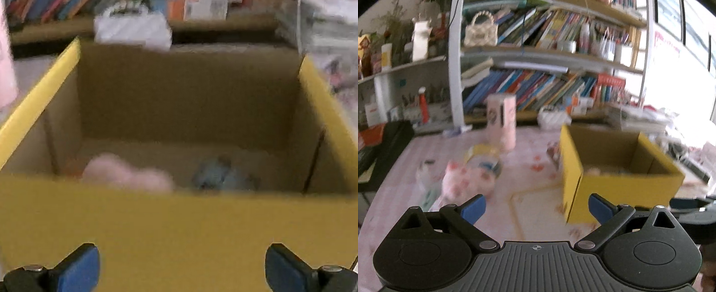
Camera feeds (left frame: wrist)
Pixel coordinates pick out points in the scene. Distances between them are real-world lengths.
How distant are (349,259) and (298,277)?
138mm

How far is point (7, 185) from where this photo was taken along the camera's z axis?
0.626ft

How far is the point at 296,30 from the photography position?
59.5cm

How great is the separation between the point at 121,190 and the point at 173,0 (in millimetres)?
568

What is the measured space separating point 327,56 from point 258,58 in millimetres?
272

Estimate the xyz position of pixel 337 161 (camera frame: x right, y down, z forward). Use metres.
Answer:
(0.113, 0.010, 0.251)

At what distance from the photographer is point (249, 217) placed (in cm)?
18.9

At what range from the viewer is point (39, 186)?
188mm

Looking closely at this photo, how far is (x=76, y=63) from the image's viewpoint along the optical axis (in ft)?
1.189

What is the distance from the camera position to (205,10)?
693 mm

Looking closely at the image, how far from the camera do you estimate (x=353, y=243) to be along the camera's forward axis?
20.0 cm

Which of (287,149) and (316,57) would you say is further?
(316,57)

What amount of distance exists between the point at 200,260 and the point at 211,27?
1.881ft

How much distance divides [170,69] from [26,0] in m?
0.447

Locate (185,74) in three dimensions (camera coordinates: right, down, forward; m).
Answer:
(0.006, -0.072, 0.371)

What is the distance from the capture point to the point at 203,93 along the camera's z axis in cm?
38.1

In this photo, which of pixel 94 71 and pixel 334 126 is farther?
pixel 94 71

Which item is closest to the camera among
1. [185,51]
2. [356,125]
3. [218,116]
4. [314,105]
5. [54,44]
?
[314,105]

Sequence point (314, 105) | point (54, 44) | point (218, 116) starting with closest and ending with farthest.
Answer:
1. point (314, 105)
2. point (218, 116)
3. point (54, 44)

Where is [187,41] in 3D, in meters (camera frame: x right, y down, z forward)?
(0.015, -0.204, 0.712)

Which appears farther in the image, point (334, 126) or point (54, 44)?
point (54, 44)

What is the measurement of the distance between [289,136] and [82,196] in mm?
269

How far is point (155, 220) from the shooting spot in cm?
19.5
